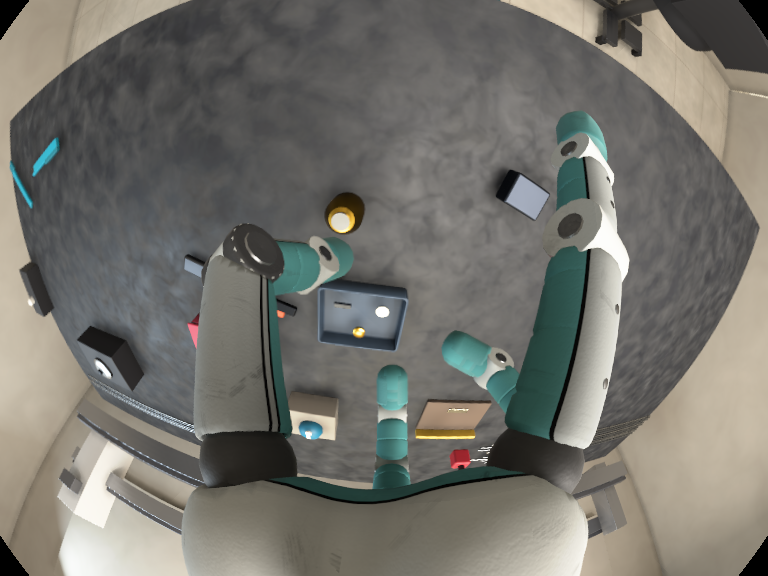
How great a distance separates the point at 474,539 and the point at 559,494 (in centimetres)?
1.5

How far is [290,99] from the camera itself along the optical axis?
0.233 m

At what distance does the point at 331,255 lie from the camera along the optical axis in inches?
3.95

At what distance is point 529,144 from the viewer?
251 mm

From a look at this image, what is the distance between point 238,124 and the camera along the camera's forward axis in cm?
24.3

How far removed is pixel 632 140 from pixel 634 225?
0.129 meters

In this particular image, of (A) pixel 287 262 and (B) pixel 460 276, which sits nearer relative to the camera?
(A) pixel 287 262

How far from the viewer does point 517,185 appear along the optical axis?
24.9 centimetres

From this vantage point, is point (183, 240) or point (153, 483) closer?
point (183, 240)

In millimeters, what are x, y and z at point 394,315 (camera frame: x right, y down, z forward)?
(14, 37, 369)

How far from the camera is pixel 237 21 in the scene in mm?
174

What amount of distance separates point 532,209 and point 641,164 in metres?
0.223

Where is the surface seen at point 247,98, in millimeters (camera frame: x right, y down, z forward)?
(-151, -210, 228)

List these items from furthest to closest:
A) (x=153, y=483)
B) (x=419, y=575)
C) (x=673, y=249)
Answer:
(x=153, y=483) → (x=673, y=249) → (x=419, y=575)

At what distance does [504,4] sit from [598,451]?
1.327 meters

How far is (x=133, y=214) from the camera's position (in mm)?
290

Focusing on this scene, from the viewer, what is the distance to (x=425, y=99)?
234 millimetres

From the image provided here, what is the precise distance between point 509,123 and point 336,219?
215mm

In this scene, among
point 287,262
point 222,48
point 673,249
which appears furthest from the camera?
point 673,249

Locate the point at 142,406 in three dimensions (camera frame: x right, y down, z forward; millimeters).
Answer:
(-798, 392, 600)

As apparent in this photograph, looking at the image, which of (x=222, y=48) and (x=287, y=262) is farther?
(x=222, y=48)

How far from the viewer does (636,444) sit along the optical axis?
4.108ft

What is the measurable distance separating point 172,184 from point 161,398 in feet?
2.042
